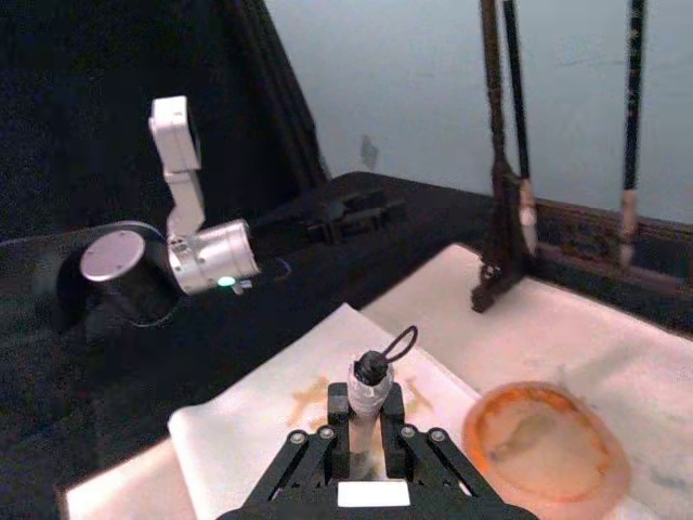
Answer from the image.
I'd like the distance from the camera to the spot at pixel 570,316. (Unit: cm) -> 39.4 cm from the camera.
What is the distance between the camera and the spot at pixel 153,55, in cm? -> Roughly 80.5 cm from the viewpoint.
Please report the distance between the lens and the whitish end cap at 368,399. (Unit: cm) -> It's about 14.1 cm away.
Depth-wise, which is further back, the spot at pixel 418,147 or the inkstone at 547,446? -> The spot at pixel 418,147 sits farther back.
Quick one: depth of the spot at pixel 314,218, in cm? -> The depth is 40.6 cm.
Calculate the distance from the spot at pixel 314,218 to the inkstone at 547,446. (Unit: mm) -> 263 mm or so.
